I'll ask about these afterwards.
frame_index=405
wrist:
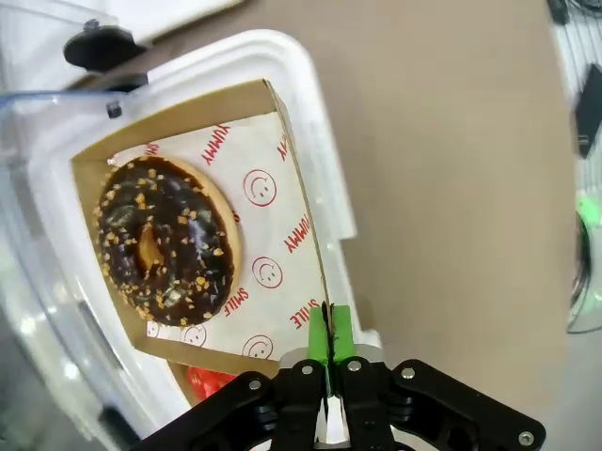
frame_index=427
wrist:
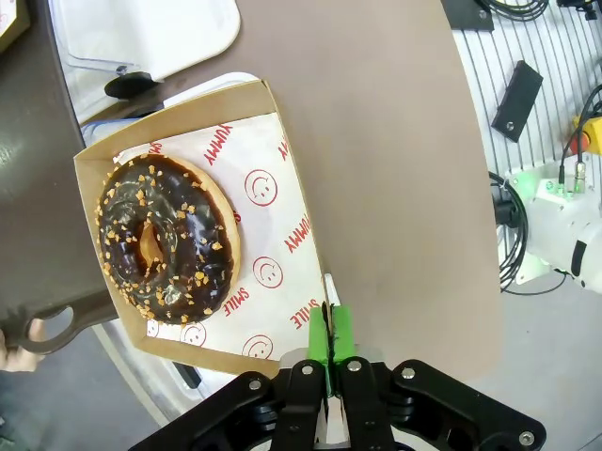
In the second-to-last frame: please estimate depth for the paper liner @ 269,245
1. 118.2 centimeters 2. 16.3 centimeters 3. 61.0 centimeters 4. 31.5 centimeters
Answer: 2
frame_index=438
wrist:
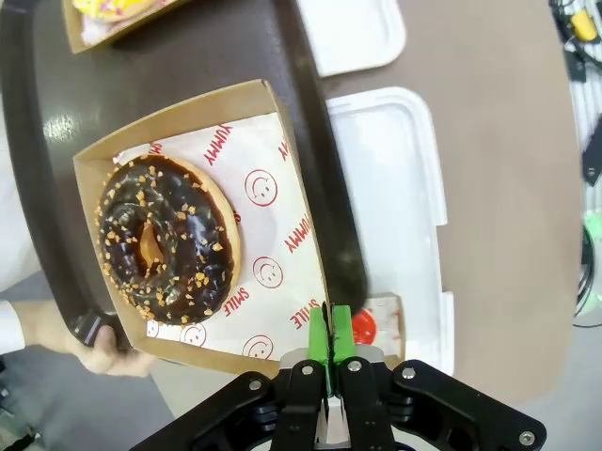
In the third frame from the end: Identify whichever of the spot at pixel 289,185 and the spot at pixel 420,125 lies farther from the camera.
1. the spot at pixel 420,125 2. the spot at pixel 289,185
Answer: 1
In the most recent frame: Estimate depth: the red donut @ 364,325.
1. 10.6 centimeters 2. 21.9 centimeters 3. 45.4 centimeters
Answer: 3
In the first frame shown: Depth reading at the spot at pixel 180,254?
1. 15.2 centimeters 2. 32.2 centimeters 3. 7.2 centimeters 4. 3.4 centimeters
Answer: 1
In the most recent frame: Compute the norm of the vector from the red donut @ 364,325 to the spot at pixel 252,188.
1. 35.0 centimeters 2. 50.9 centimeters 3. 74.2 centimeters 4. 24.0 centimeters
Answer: 1
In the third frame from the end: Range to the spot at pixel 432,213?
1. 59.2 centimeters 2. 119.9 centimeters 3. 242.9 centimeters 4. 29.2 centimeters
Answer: 4
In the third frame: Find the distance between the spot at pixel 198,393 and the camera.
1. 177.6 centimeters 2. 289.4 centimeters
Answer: 1
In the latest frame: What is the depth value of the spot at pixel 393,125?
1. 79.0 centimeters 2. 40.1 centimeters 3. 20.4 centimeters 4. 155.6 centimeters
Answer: 2
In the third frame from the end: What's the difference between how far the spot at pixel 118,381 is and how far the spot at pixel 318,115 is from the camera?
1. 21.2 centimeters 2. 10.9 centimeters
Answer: 2
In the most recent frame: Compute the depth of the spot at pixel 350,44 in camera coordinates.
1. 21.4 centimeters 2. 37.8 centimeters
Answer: 2
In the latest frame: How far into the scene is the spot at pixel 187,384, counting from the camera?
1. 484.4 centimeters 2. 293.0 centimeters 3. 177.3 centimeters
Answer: 3
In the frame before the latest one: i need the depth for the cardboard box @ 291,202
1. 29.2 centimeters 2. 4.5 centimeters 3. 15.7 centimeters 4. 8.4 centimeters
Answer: 3
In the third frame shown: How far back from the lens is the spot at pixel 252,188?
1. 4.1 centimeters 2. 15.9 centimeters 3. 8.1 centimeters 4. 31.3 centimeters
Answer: 2
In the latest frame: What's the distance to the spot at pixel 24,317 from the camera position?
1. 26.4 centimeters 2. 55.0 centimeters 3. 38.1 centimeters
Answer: 3
